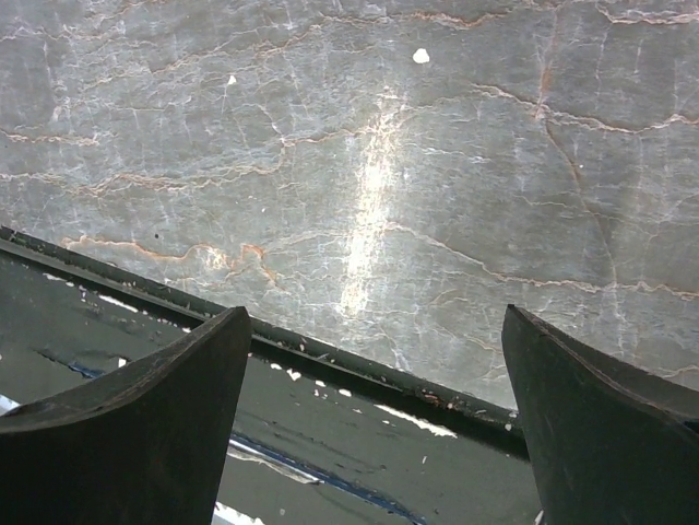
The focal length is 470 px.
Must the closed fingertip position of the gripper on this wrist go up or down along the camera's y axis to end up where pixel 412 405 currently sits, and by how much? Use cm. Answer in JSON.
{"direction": "down", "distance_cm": 5.8}

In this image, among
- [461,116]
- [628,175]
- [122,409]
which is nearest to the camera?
[122,409]

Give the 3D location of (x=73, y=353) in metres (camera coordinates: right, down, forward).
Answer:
(-0.191, 0.063, 0.338)

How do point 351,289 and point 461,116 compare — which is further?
point 351,289

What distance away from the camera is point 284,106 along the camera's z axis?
23.5 centimetres

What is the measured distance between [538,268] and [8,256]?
35.1 centimetres

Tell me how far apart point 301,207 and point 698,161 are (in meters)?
0.175

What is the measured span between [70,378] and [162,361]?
29.3cm

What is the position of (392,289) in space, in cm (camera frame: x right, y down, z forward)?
(2.2, 1.3, 23.5)

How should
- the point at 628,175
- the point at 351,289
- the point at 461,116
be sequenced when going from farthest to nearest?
the point at 351,289, the point at 461,116, the point at 628,175

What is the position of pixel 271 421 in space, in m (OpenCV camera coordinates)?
(-0.046, 0.095, 0.285)

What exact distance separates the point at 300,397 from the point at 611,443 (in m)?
0.213

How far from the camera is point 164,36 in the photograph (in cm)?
25.2

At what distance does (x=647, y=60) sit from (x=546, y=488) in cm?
16.0

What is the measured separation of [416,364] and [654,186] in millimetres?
135

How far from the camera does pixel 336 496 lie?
0.275 meters

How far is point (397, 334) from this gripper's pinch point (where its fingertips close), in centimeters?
9.4

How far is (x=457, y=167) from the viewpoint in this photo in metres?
0.209

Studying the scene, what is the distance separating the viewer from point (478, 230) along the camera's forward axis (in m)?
0.211

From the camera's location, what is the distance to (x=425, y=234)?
0.222 metres

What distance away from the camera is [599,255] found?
19.4 centimetres

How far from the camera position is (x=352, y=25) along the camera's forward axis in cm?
21.2

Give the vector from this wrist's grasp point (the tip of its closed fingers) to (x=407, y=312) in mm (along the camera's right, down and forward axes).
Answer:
(21, 7, 86)

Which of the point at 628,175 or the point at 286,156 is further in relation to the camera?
the point at 286,156

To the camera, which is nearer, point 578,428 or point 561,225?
point 578,428

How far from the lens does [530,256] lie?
0.673 feet

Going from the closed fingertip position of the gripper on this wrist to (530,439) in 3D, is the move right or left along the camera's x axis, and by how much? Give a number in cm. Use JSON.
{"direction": "right", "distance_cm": 3.9}
